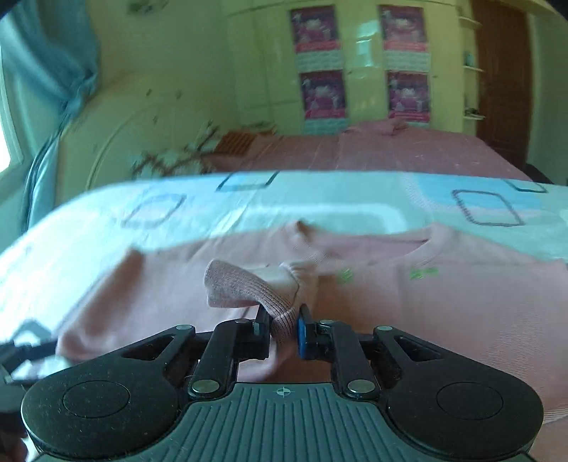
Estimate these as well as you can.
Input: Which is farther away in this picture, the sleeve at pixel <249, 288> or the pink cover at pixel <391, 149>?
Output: the pink cover
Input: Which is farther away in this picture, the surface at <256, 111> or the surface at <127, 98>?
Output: the surface at <256, 111>
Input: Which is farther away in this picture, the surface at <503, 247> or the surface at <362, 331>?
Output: the surface at <503, 247>
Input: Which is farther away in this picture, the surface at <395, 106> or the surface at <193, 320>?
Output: the surface at <395, 106>
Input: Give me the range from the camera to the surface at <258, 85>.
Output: 212.2 cm
